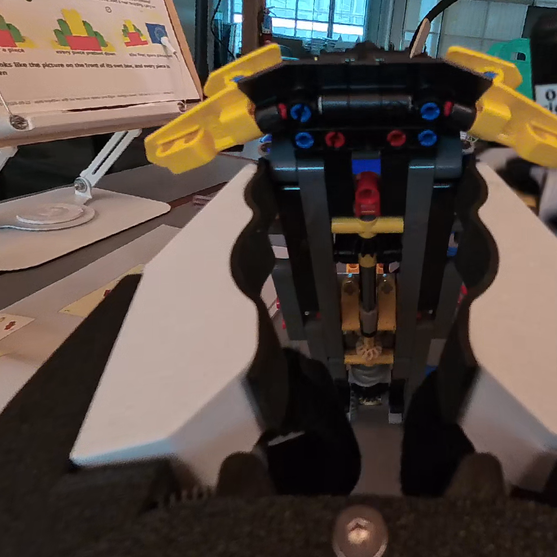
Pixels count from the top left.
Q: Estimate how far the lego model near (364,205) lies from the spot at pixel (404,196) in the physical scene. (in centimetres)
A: Somewhere around 1.2 centimetres.
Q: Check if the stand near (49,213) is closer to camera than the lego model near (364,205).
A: No
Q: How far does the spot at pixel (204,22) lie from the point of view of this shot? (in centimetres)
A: It's 82.5 centimetres away.
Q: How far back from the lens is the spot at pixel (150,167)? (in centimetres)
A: Looks like 80.2 centimetres.
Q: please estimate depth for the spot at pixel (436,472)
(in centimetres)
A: About 25.3 centimetres from the camera.
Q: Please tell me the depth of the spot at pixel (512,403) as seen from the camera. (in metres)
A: The spot at pixel (512,403) sits about 0.065 metres away.
